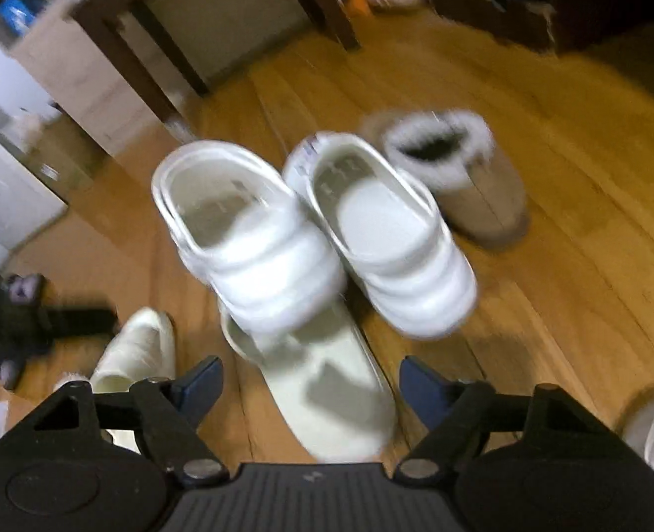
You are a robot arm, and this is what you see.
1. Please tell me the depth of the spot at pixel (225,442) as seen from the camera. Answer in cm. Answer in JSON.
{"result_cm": 31.2}
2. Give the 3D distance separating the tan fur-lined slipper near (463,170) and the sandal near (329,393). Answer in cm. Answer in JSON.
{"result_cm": 19.5}
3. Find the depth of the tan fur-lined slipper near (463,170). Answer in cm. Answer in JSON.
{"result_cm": 25.5}
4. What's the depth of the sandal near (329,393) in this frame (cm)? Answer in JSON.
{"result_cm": 26.9}
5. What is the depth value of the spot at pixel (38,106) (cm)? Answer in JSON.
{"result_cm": 98.4}
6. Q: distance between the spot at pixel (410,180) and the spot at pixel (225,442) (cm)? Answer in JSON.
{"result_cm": 28.6}
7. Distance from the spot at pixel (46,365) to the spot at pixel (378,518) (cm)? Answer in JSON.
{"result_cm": 78.3}
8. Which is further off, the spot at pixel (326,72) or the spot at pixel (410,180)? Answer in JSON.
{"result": "spot at pixel (326,72)"}
